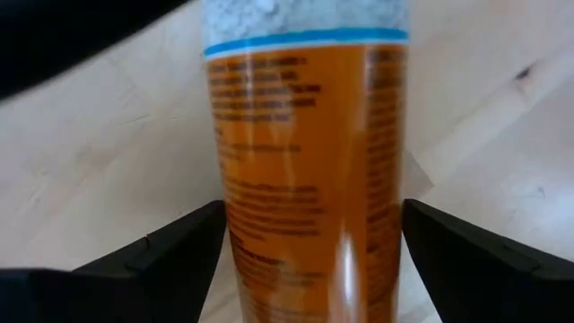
What is the distance between the camera and the point at column 352, row 181?
1) 0.071m
2) 0.116m
3) 0.189m
Answer: 1)
Depth reading at the point at column 379, row 261?
1) 0.057m
2) 0.081m
3) 0.117m
4) 0.039m
Answer: 2)
Camera-to-orange tube at column 305, row 180 range?
1) 0.025m
2) 0.069m
3) 0.042m
Answer: 2)
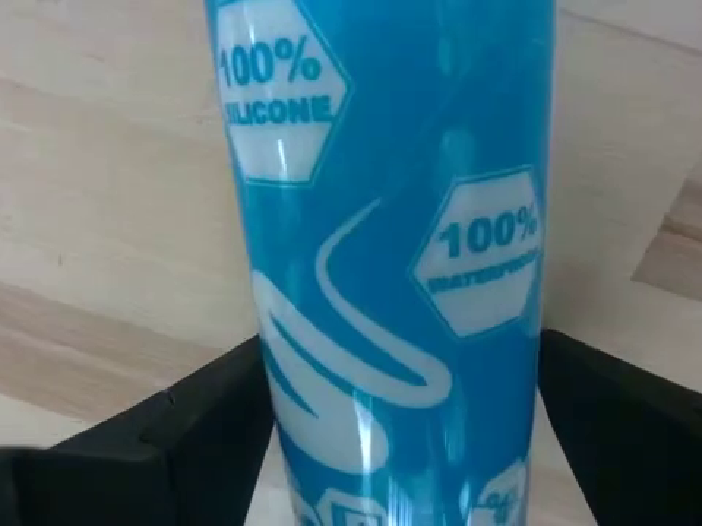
What is the distance between the camera and the point at column 610, row 459?
1) 0.035m
2) 0.016m
3) 0.007m
4) 0.078m
Answer: 4)
Depth reading at the tube at column 392, row 263?
1) 0.102m
2) 0.067m
Answer: 2)
Camera-to-point at column 363, row 132 range?
1) 0.099m
2) 0.026m
3) 0.063m
4) 0.040m
Answer: 3)
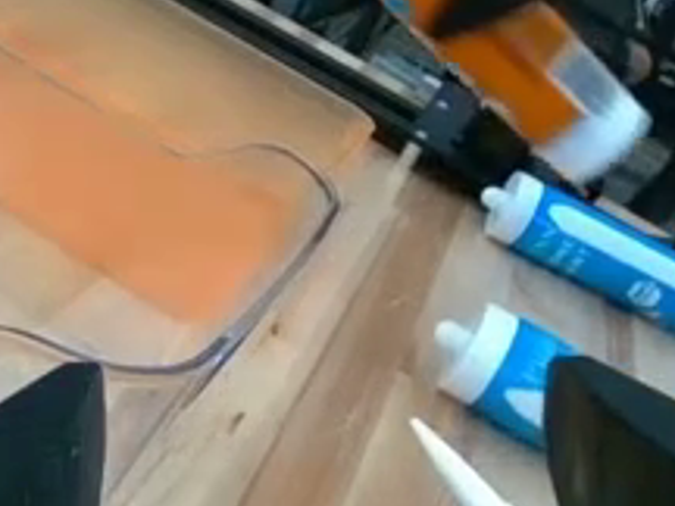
What is the distance between the camera and the point at column 510, row 48?
1) 0.442m
2) 0.312m
3) 0.220m
4) 0.155m
Answer: 1)
Depth reading at the table at column 298, row 413?
1) 1.477m
2) 0.787m
3) 2.774m
4) 0.419m
Answer: 4)
Camera-to-point at column 257, row 485 range?
1) 0.187m
2) 0.368m
3) 0.725m
4) 0.095m
Answer: 2)
